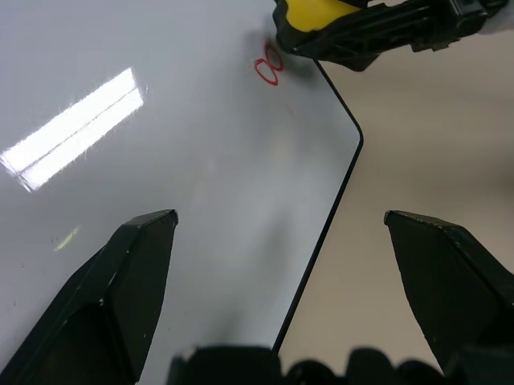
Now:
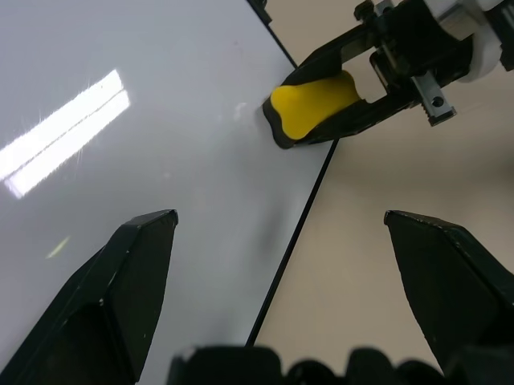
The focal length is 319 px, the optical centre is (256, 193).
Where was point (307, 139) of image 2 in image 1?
moved
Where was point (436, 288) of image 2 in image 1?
on the gripper
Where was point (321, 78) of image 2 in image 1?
moved
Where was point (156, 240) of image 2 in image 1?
on the gripper
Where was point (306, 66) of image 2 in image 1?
moved
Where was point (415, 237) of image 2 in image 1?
on the gripper
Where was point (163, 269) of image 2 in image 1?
on the gripper
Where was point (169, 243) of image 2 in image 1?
on the gripper
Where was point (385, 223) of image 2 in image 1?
on the gripper
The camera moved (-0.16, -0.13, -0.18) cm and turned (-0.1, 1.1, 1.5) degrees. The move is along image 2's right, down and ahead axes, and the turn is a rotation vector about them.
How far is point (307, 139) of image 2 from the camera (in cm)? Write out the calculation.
In image 1: it moved, so can't triangulate
Depth ~ 20.2 cm
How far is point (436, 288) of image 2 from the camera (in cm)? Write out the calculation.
In image 1: it moves with the camera, so can't triangulate
Depth ~ 7.6 cm
